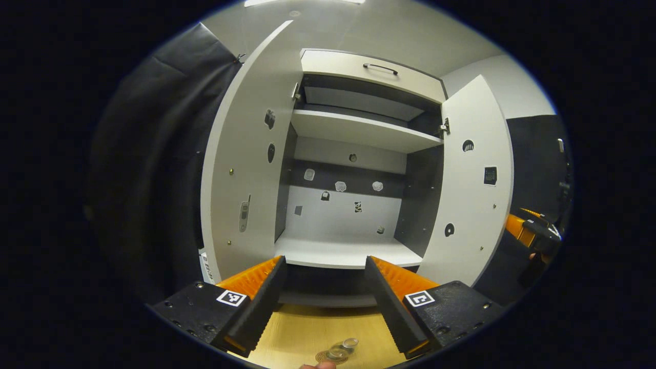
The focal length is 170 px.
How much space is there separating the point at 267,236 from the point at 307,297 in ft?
1.00

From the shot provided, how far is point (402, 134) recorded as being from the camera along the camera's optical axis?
43.0 centimetres

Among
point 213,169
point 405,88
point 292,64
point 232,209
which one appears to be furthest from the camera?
point 405,88

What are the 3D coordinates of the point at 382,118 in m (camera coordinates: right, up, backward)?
(0.237, 0.341, -0.627)

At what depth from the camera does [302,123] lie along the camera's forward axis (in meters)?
0.46

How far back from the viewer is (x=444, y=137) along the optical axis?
389 mm

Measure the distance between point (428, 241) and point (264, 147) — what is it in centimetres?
51.5

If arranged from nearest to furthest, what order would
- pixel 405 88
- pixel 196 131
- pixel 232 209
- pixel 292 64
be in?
1. pixel 232 209
2. pixel 292 64
3. pixel 405 88
4. pixel 196 131

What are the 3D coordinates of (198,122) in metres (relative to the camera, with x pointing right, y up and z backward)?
(-0.541, 0.306, -0.473)

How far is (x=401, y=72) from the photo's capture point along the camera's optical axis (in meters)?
0.36

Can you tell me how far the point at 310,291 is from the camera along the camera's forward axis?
0.44 meters

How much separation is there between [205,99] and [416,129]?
91.8 cm

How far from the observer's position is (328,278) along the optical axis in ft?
1.77

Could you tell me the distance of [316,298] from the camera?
0.41 metres

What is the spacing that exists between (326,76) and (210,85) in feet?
1.80

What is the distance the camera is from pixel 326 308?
456 millimetres

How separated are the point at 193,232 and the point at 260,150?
64.6 cm

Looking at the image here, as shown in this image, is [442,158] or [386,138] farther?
[386,138]

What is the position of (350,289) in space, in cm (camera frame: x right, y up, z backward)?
(8.3, -41.3, -47.4)

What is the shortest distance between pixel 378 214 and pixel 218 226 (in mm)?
625

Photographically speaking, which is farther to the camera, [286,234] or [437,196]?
[286,234]

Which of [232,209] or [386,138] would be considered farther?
[386,138]

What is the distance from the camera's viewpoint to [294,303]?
14.65 inches
